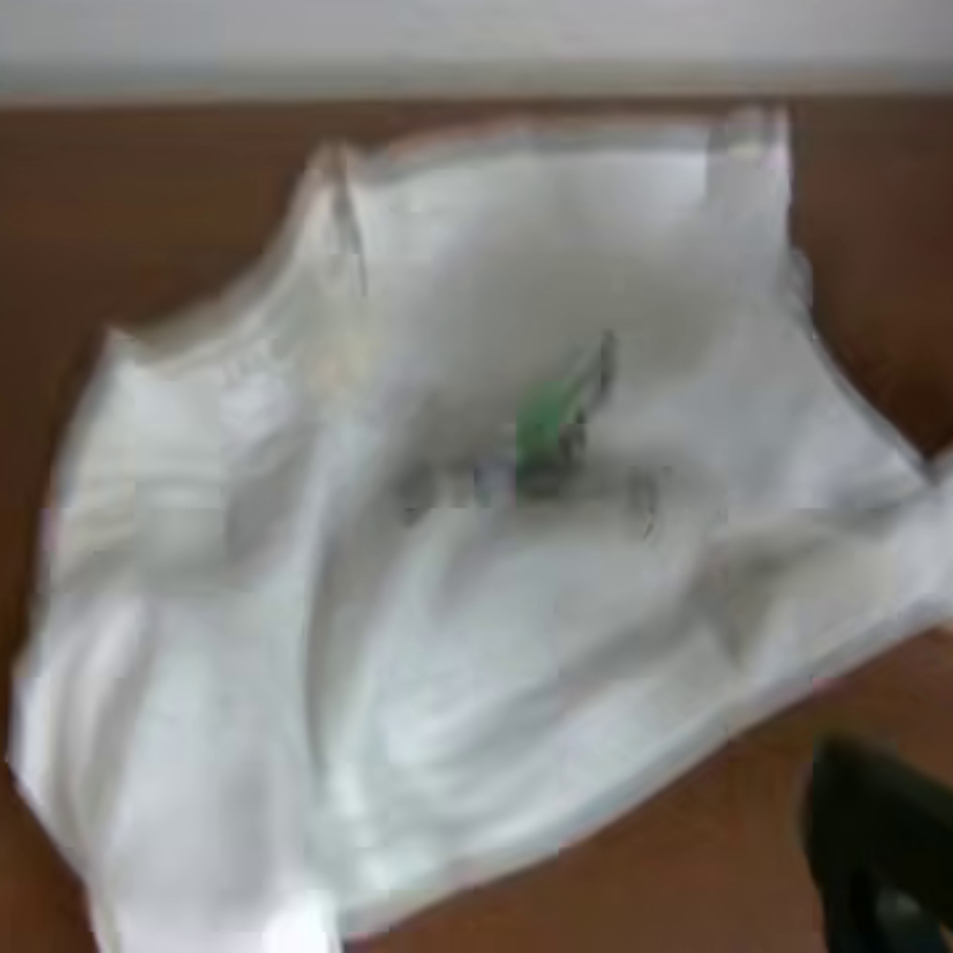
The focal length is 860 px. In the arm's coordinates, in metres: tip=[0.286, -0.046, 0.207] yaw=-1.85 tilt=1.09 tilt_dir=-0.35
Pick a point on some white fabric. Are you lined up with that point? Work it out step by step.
White fabric: pixel (350, 700)
Where the gripper would land if lowered straight down: below the image
Error right in the image ≈ 0.017 m
Error up in the image ≈ 0.093 m
Image right, in the arm's axes = (cos(yaw), sin(yaw)) = (cos(-1.85), sin(-1.85)) = (-0.276, -0.961)
Image up, in the arm's axes = (-sin(yaw), cos(yaw)) = (0.961, -0.276)
Move = error right · image right + error up · image up = 0.017 · (-0.276, -0.961) + 0.093 · (0.961, -0.276) = (0.085, -0.042) m
Target = tip + move = (0.286, -0.046) + (0.085, -0.042) = (0.371, -0.088) m
Distance to move = √(0.085² + (-0.042)²) = 0.095 m
Lined up (within 0.02 m)? 0.095 ≥ 0.02, so no
